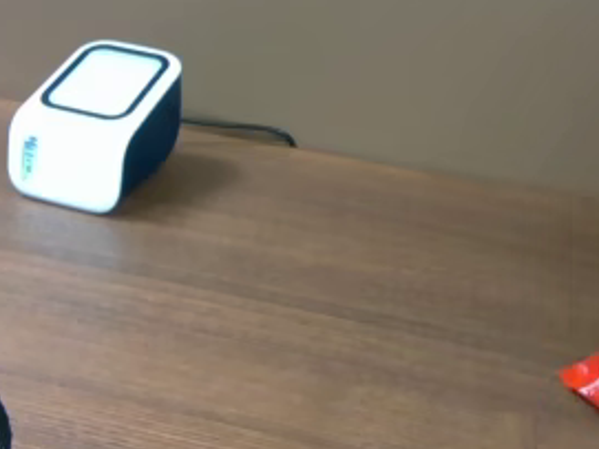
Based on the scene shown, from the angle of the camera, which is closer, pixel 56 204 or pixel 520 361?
pixel 520 361

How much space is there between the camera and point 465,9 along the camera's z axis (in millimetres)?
550

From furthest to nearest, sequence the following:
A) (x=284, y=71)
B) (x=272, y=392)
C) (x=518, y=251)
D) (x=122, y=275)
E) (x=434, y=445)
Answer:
(x=284, y=71) → (x=518, y=251) → (x=122, y=275) → (x=272, y=392) → (x=434, y=445)

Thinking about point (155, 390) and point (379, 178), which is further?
point (379, 178)

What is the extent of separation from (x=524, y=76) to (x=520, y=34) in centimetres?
3.5

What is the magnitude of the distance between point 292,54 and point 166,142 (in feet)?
0.432

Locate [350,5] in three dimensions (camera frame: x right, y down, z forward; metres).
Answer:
(0.042, -0.178, 0.570)

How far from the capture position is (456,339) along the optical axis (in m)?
0.424

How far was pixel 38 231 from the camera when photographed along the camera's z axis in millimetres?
491

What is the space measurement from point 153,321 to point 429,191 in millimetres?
268

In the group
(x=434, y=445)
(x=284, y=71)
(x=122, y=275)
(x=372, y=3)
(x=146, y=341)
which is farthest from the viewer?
(x=284, y=71)

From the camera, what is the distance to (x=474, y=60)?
56.9cm

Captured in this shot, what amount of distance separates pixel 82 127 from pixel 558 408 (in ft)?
1.132

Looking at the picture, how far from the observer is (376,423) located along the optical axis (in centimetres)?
36.2

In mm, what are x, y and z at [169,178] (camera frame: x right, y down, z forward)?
(-100, -37, 569)

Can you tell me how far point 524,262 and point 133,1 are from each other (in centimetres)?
38.8

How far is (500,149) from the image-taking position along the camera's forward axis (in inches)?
23.63

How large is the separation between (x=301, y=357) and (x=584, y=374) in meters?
0.158

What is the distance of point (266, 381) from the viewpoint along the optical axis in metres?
0.382

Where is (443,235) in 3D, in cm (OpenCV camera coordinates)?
(10.7, 0.8, 52.7)

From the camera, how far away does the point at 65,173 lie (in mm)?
498

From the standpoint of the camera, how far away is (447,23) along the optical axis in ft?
1.833

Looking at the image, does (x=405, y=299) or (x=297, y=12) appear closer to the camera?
(x=405, y=299)
